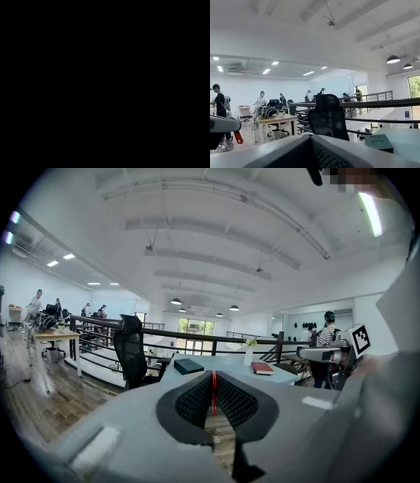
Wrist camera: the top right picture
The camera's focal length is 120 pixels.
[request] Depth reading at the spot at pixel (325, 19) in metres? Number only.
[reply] 3.66
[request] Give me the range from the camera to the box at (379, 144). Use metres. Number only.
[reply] 0.63
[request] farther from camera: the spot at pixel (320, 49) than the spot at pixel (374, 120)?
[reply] yep
